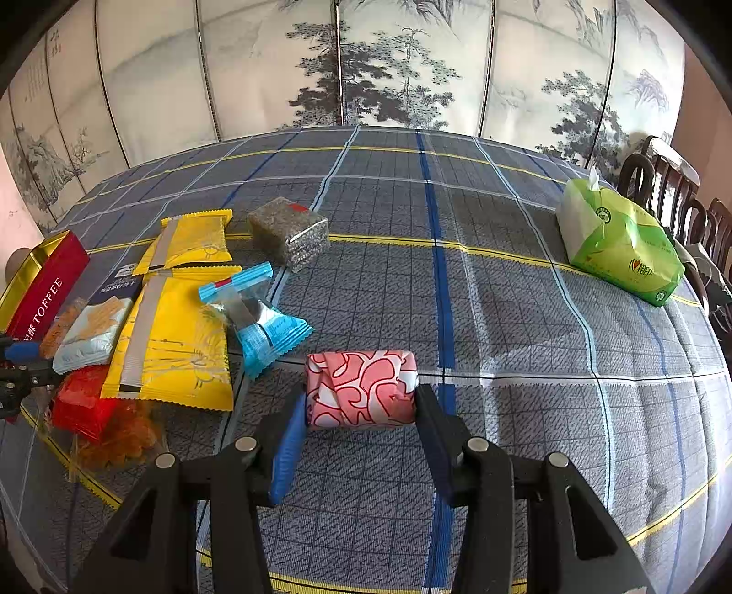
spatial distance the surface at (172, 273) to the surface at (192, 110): 1064 millimeters
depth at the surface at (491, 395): 126 millimeters
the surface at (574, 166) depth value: 386 millimeters
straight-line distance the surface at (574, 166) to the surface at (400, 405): 610 millimeters
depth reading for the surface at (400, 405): 104 millimeters
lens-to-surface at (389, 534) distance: 90 millimeters
